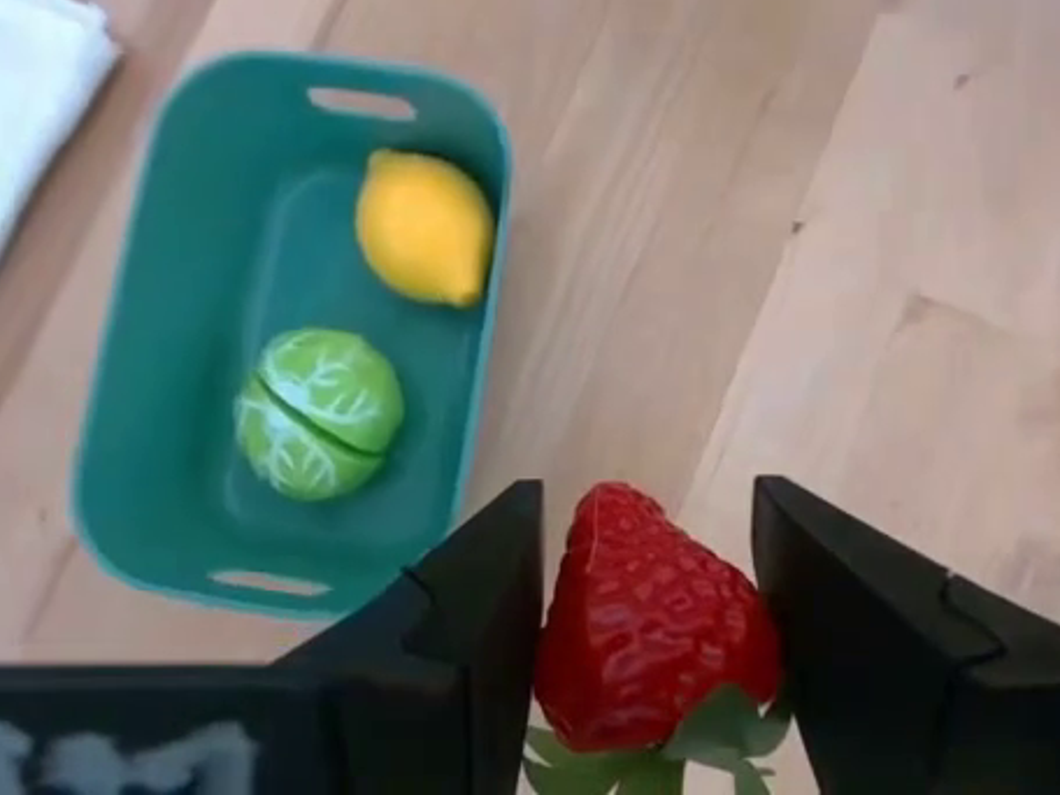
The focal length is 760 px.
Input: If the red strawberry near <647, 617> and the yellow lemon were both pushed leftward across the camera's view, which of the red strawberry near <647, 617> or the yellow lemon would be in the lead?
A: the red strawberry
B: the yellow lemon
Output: B: the yellow lemon
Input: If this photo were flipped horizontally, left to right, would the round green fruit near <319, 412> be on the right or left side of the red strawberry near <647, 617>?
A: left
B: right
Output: B: right
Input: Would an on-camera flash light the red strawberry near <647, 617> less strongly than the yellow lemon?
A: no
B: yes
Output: A: no
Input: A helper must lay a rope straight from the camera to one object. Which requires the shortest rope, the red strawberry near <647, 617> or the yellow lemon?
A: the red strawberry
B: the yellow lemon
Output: A: the red strawberry
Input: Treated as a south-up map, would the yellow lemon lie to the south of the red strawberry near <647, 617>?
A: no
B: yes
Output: B: yes
